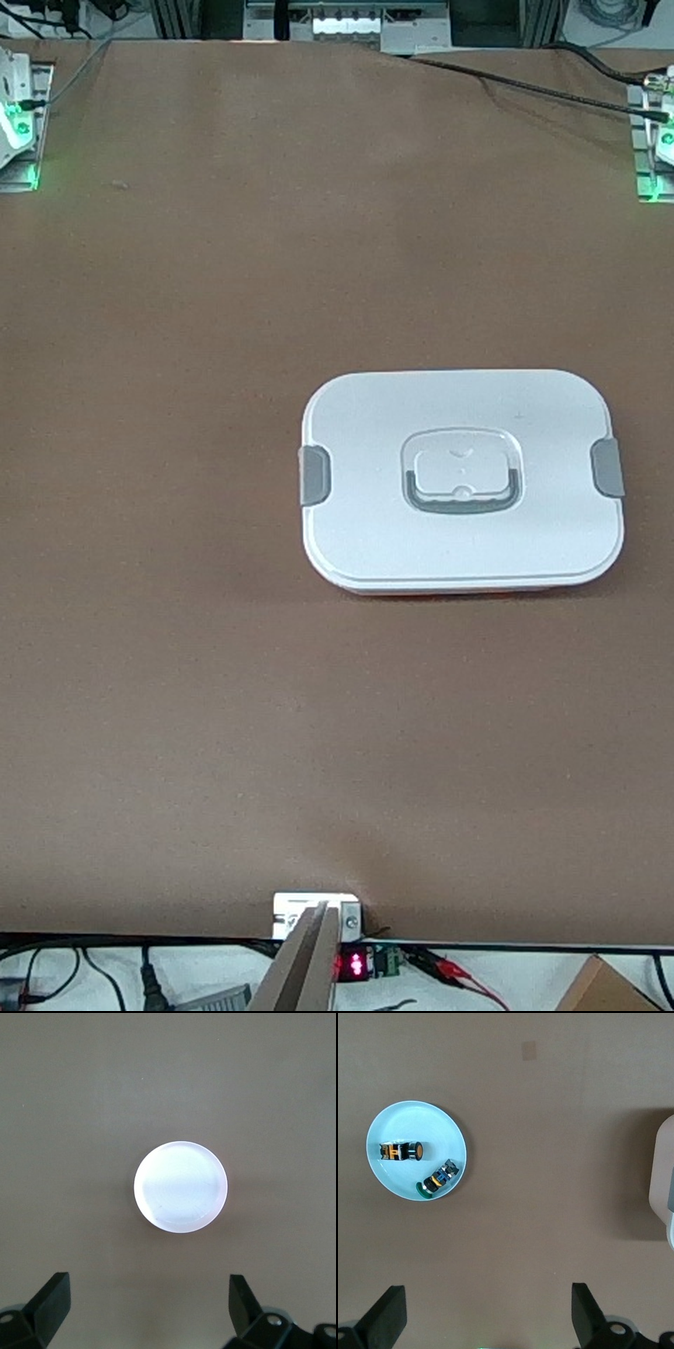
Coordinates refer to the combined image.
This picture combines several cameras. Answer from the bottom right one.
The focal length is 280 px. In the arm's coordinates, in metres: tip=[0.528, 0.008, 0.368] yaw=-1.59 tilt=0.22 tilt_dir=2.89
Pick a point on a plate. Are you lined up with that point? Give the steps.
Plate: pixel (391, 1177)
Spot straight below the gripper: (513, 1156)
Error right in the image ≈ -0.237 m
Error up in the image ≈ -0.038 m
Image right, in the arm's axes = (cos(yaw), sin(yaw)) = (cos(-1.59), sin(-1.59)) = (-0.019, -1.000)
Image up, in the arm's axes = (-sin(yaw), cos(yaw)) = (1.000, -0.019)
Move = error right × image right + error up × image up = -0.237 × (-0.019, -1.000) + (-0.038) × (1.000, -0.019) = (-0.033, 0.238) m
Target = tip + move = (0.528, 0.008) + (-0.033, 0.238) = (0.495, 0.246) m
Distance to move = √((-0.033)² + 0.238²) = 0.240 m
Lined up (within 0.02 m)? 0.240 ≥ 0.02, so no
